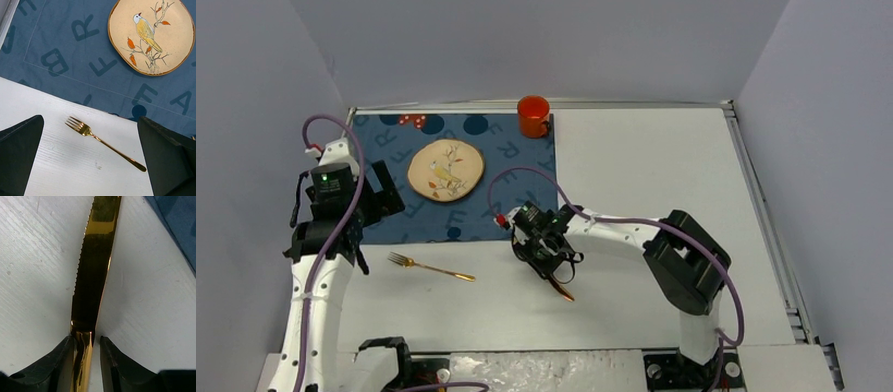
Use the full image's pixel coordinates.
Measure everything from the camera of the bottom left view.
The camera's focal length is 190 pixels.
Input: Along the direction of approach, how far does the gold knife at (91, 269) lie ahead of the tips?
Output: 1.4 centimeters
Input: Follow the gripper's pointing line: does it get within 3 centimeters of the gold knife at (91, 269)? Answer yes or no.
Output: No
